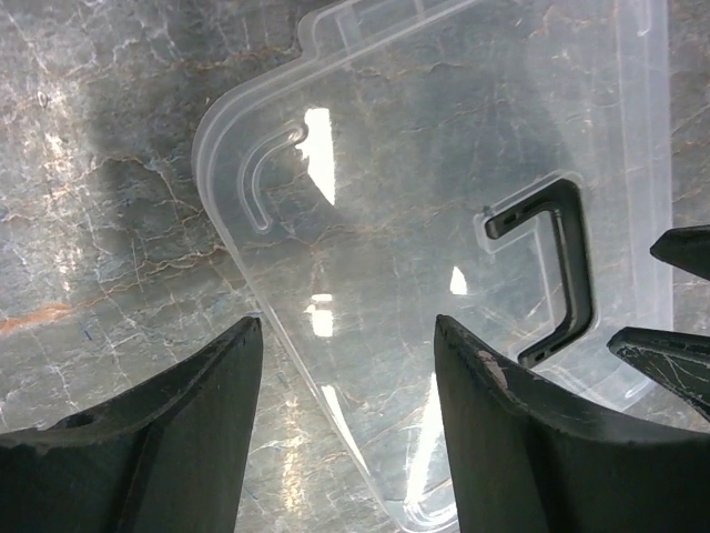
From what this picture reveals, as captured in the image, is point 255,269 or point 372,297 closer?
point 255,269

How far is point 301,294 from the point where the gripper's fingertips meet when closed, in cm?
3.6

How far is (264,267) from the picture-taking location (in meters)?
0.170

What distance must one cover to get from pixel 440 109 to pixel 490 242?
0.204ft

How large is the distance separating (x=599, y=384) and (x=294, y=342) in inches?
7.41

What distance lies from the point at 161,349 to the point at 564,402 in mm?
135

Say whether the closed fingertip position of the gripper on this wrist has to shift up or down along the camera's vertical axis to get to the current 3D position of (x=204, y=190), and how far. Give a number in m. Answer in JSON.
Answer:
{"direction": "up", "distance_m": 0.043}

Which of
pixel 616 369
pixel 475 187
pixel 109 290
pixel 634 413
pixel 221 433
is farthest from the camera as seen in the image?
pixel 634 413

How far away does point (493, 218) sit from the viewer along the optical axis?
0.199 metres

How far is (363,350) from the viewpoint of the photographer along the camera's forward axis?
0.658 ft

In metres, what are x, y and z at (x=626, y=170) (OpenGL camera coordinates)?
(0.122, 0.043, -0.215)

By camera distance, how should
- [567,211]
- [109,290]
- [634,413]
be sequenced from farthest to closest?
[634,413], [567,211], [109,290]

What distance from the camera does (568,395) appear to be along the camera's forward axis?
0.288 feet

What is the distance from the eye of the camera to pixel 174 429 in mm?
75

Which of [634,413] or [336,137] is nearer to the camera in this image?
[336,137]

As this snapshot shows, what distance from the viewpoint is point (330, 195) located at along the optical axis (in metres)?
0.168

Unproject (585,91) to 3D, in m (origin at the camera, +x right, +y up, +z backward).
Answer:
(0.092, 0.070, -0.191)

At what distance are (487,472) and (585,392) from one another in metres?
0.211

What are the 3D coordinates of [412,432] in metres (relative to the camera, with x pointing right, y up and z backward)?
(0.027, -0.080, -0.231)

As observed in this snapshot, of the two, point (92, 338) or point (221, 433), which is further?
point (92, 338)

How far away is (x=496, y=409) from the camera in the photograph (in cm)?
8.5

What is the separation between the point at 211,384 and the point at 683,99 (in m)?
0.231

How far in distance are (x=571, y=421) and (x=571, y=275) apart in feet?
0.560

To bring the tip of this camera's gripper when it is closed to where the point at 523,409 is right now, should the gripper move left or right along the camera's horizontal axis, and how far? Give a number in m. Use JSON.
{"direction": "right", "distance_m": 0.030}

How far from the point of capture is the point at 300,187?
163 mm

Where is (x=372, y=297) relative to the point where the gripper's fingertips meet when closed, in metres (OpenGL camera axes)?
(0.010, 0.007, -0.042)

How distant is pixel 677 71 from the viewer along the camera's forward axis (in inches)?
8.03
